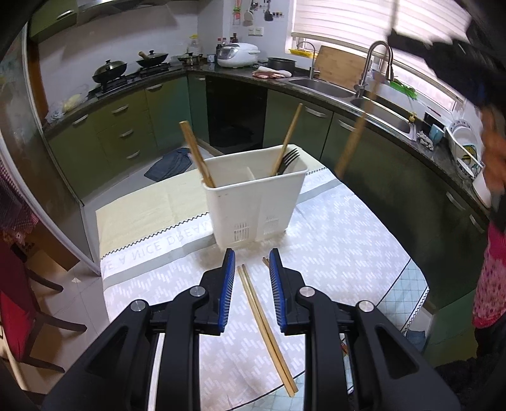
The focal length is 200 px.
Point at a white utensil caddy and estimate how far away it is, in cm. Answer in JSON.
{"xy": [253, 202], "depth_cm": 26.6}
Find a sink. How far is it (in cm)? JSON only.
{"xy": [379, 111], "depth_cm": 86.9}
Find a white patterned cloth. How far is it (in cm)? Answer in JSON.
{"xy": [332, 253], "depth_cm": 34.8}
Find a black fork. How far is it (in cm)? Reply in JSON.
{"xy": [289, 160], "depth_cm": 28.6}
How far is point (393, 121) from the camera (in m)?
0.798
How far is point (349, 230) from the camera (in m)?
0.384
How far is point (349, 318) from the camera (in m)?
0.064
